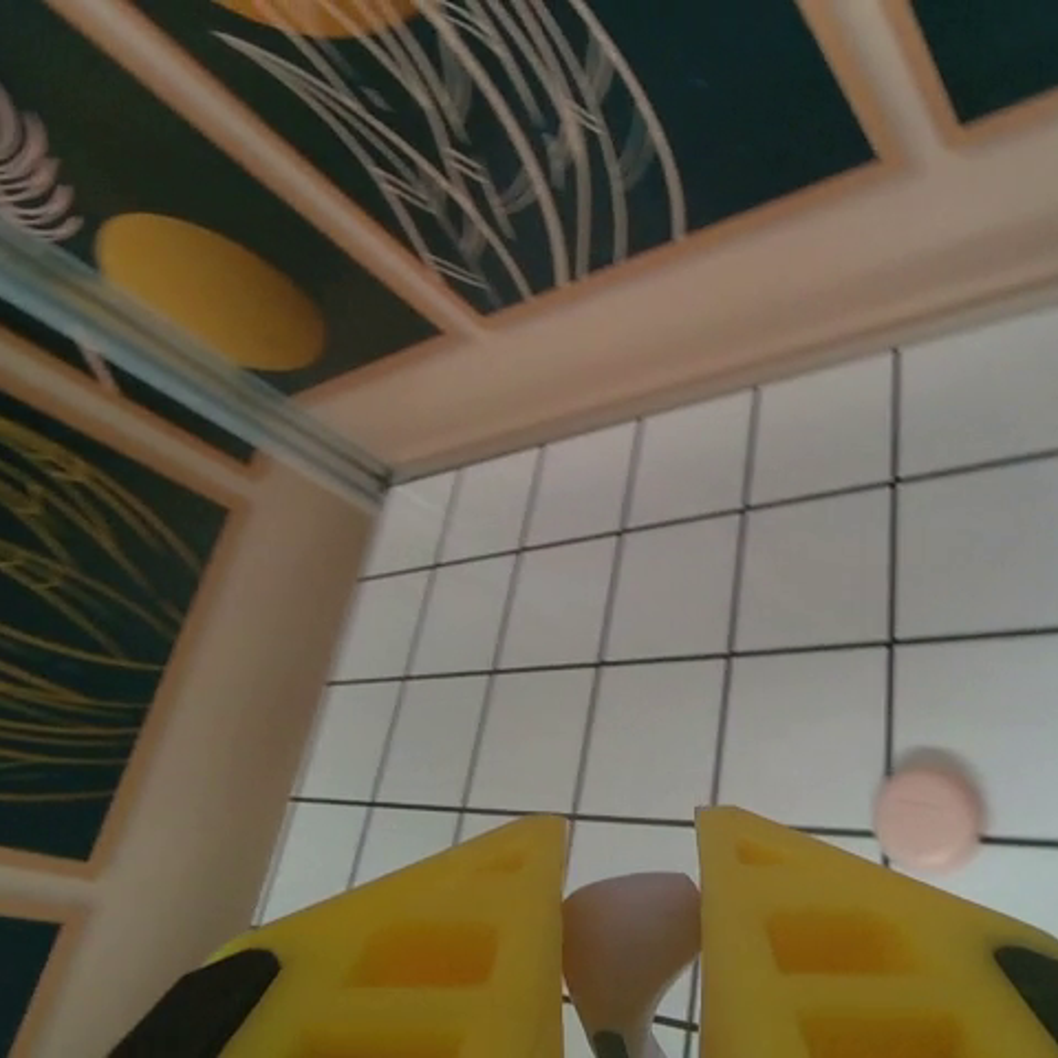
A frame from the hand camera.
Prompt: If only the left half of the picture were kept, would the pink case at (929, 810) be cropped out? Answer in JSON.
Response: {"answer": "yes"}

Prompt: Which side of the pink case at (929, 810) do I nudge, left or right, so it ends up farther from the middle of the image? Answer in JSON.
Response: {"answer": "left"}

